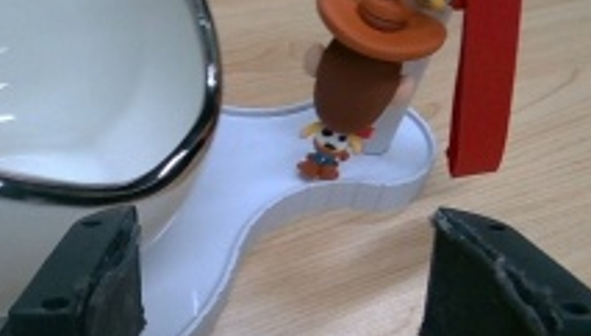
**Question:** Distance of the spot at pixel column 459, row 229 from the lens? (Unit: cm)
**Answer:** 9.7 centimetres or so.

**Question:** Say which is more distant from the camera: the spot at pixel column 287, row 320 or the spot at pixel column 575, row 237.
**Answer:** It's the spot at pixel column 575, row 237.

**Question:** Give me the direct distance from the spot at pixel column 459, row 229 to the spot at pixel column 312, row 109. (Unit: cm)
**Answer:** About 17.3 centimetres, straight-line.

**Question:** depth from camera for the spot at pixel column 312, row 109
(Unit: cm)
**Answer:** Depth: 26.5 centimetres.

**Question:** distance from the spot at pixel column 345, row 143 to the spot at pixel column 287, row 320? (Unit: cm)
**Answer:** Roughly 6.6 centimetres.

